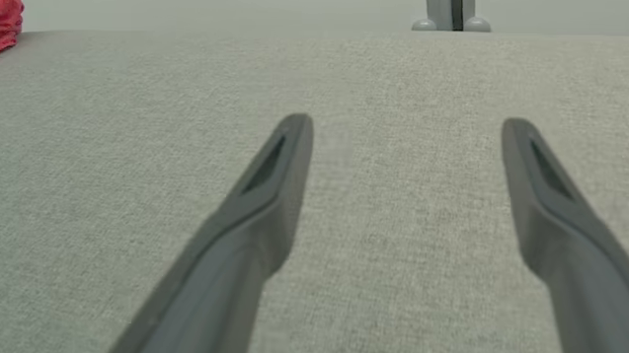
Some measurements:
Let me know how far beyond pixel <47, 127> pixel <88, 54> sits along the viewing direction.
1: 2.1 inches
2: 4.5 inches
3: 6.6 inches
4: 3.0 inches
2
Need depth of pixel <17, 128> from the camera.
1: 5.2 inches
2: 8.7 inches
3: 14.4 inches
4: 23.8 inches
3
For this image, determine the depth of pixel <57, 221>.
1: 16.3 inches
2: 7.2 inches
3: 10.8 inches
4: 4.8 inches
3
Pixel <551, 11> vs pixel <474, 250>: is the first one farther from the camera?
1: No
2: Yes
2
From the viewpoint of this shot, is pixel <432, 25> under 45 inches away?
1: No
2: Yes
2
